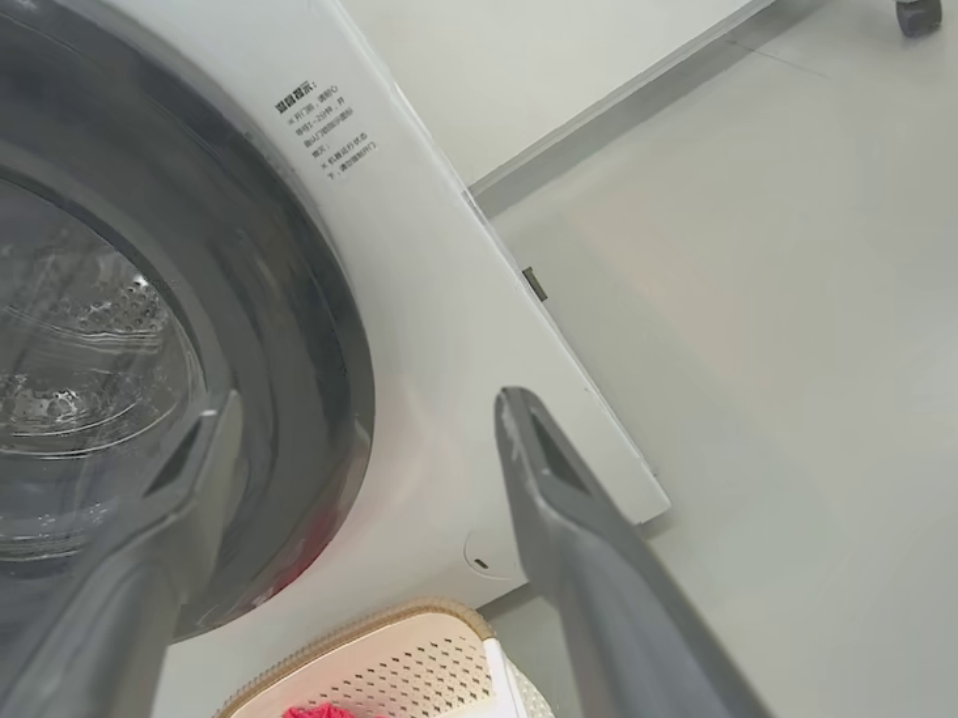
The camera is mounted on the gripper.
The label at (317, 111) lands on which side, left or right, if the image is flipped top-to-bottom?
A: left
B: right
A
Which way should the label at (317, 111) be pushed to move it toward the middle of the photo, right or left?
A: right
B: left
A
